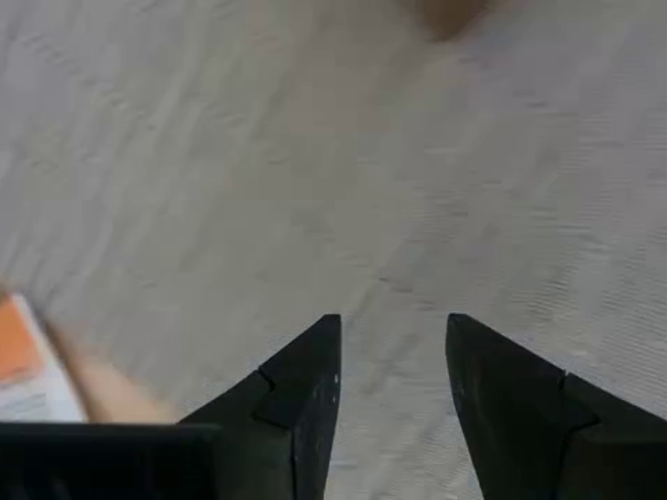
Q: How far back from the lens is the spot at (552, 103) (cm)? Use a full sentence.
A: The estimated depth of the spot at (552, 103) from the camera is 11.3 centimetres.
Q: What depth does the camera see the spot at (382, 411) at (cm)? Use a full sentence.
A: From the lens, the spot at (382, 411) is about 13.6 centimetres away.
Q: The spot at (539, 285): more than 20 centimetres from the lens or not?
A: no
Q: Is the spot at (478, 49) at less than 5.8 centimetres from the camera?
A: no
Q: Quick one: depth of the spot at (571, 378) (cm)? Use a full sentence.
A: Seen from the camera, the spot at (571, 378) lies at a depth of 7.0 centimetres.
